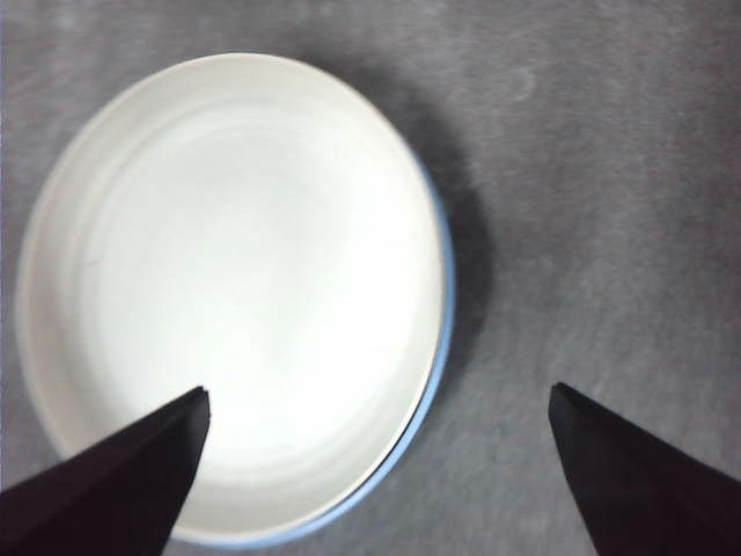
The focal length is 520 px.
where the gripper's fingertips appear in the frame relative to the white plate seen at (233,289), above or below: below
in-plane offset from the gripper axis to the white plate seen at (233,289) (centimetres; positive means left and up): (7.2, -2.5)
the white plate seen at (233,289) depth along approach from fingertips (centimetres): 13.0
